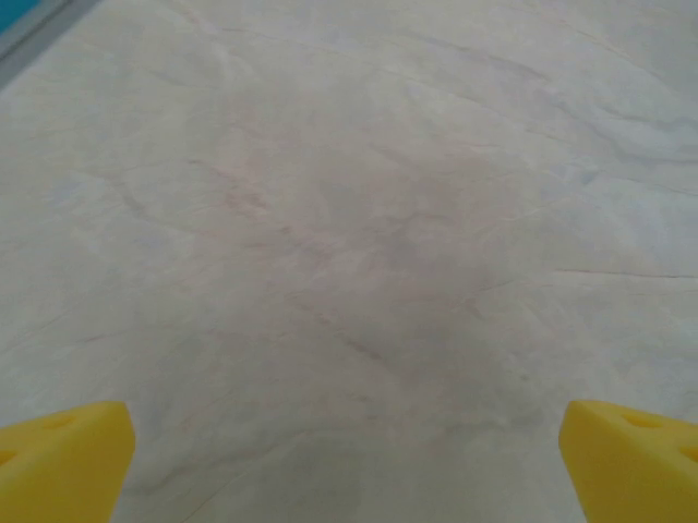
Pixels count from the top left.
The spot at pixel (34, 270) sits 152 millimeters from the camera.
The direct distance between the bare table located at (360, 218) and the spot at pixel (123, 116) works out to 114 millimeters.
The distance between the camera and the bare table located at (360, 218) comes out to 171 millimeters.
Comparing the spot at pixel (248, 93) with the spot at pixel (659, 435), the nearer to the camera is the spot at pixel (659, 435).
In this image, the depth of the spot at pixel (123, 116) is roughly 186 millimeters.
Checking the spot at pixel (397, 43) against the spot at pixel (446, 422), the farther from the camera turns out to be the spot at pixel (397, 43).
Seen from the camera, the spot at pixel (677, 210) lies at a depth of 184 millimeters.
